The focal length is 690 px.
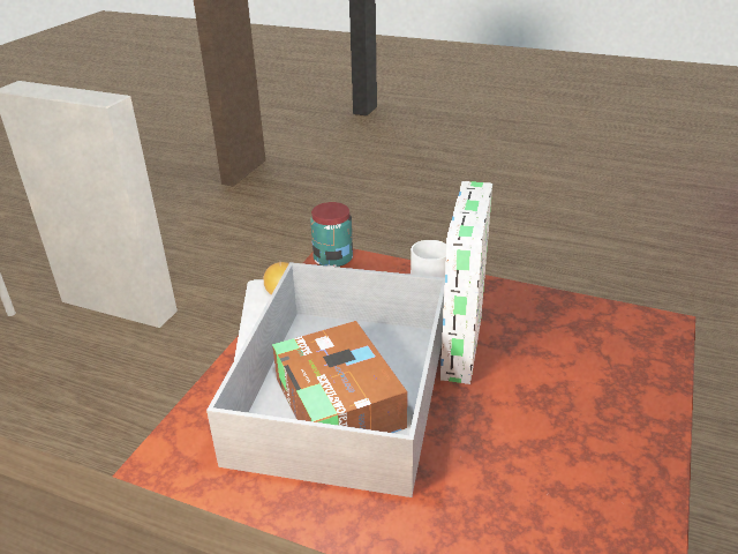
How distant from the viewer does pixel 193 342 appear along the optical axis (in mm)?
2407

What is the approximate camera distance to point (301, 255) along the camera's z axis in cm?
286.3

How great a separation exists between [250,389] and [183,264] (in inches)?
69.90

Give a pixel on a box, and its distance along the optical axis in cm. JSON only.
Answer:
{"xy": [465, 281], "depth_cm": 108.9}

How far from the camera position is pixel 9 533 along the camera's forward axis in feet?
1.329

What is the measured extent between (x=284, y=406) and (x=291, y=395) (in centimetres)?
4.4

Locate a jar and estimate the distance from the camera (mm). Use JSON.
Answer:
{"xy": [331, 234], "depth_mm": 1471}

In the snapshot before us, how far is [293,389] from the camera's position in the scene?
1.101 meters

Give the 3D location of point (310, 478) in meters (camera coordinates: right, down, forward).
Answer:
(-0.087, 0.300, 1.032)

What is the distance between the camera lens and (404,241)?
2.938 meters

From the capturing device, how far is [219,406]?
1.026m

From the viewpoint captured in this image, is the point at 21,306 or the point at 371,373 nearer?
the point at 371,373

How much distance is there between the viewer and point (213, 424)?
3.313 feet

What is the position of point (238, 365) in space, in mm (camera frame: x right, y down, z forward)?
(-205, 138, 1085)

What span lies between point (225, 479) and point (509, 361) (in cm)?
53.6

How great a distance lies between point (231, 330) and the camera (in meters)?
2.456

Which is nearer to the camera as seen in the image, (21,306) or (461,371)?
(461,371)

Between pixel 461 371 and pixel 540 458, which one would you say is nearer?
pixel 540 458

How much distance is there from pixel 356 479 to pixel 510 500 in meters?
0.224
